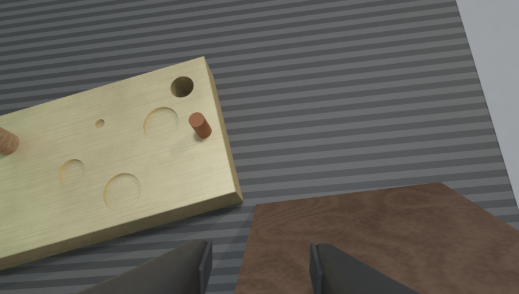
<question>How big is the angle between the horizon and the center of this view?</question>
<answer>Approximately 68°</answer>
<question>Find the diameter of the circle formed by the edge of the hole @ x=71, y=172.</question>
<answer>Approximately 0.8 inches</answer>
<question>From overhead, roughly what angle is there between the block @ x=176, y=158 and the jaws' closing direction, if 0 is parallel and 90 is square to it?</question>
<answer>Approximately 16°</answer>
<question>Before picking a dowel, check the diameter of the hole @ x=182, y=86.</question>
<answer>Approximately 0.7 inches</answer>
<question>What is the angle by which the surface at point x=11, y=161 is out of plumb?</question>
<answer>Approximately 90°</answer>
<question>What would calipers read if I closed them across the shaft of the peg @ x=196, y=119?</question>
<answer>Approximately 0.4 inches</answer>
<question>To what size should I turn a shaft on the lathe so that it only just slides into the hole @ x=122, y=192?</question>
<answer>Approximately 1.1 inches</answer>
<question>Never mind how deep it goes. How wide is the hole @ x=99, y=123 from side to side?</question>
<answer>Approximately 0.3 inches</answer>
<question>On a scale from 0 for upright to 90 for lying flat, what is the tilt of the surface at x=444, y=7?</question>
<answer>Approximately 90°</answer>
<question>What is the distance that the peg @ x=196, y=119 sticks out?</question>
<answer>Approximately 0.8 inches</answer>
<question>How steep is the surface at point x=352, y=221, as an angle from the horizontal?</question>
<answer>Approximately 60°</answer>
